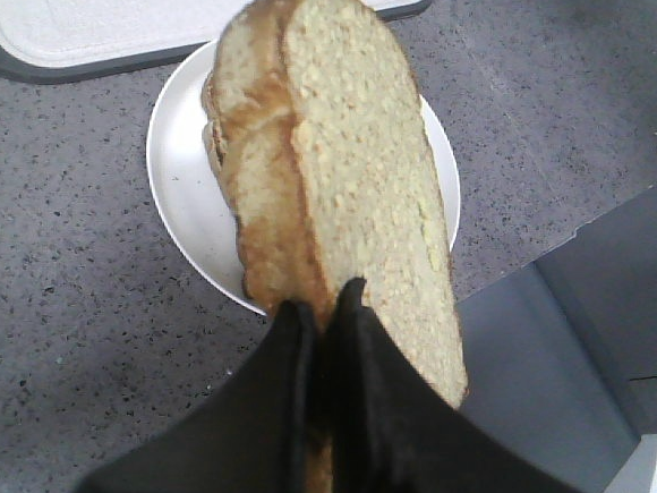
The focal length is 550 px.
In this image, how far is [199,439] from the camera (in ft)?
0.230

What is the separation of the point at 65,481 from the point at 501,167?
0.314 meters

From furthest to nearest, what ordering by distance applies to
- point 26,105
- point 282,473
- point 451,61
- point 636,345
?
1. point 636,345
2. point 451,61
3. point 26,105
4. point 282,473

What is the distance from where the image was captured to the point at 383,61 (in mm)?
153

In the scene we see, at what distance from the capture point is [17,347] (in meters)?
0.252

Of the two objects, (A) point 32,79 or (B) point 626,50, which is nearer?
(A) point 32,79

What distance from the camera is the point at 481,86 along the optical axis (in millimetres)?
404

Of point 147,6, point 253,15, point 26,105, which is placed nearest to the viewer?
point 253,15

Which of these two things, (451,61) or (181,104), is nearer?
(181,104)

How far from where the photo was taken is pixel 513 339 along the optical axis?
1.300m

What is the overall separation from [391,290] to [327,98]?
5.1 cm

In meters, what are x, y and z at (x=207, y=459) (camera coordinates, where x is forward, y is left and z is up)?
(0.064, 0.014, -0.024)

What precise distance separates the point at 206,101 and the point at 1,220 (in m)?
0.120

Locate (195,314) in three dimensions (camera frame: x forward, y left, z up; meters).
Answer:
(0.283, 0.067, -0.034)

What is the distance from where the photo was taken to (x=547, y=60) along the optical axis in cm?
43.7

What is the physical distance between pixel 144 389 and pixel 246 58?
0.633 ft

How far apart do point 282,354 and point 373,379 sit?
1.8 cm

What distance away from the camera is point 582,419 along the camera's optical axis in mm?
1303

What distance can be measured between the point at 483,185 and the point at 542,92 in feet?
0.357

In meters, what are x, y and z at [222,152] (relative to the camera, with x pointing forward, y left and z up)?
(0.132, 0.025, 0.023)

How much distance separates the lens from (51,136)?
0.933ft

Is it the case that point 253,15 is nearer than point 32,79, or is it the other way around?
point 253,15

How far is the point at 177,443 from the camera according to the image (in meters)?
0.069
